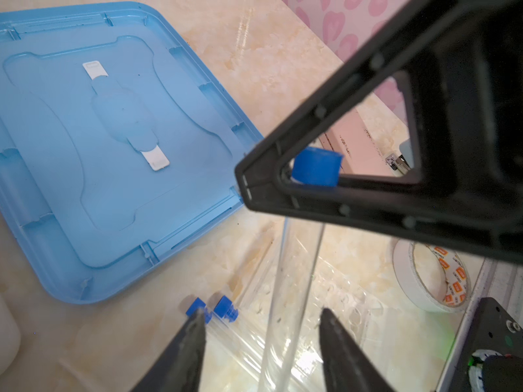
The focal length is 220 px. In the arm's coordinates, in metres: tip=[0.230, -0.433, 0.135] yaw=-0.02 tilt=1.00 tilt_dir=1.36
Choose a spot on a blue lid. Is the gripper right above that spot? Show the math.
Blue lid: at (109, 134)
Going straight down, the gripper lands at: (220, 324)
Error right in the picture ≈ -0.135 m
Error up in the picture ≈ 0.170 m
Picture right, in the arm's axes = (cos(yaw), sin(yaw)) = (cos(-0.02), sin(-0.02)) = (1.000, -0.020)
Picture up, in the arm's axes = (-sin(yaw), cos(yaw)) = (0.020, 1.000)
Move = error right · picture right + error up · picture up = -0.135 · (1.000, -0.020) + 0.170 · (0.020, 1.000) = (-0.132, 0.173) m
Target = tip + move = (0.230, -0.433) + (-0.132, 0.173) = (0.098, -0.260) m
Length of the move = √((-0.132)² + 0.173²) = 0.218 m
Lined up (within 0.02 m)? 0.218 ≥ 0.02, so no
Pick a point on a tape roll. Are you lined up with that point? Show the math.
Tape roll: at (457, 279)
Going straight down, the gripper lands at: (220, 324)
Error right in the picture ≈ 0.292 m
Error up in the picture ≈ 0.044 m
Picture right, in the arm's axes = (cos(yaw), sin(yaw)) = (cos(-0.02), sin(-0.02)) = (1.000, -0.020)
Picture up, in the arm's axes = (-sin(yaw), cos(yaw)) = (0.020, 1.000)
Move = error right · picture right + error up · picture up = 0.292 · (1.000, -0.020) + 0.044 · (0.020, 1.000) = (0.293, 0.038) m
Target = tip + move = (0.230, -0.433) + (0.293, 0.038) = (0.523, -0.395) m
Length of the move = √(0.293² + 0.038²) = 0.295 m
Lined up (within 0.02 m)? 0.295 ≥ 0.02, so no
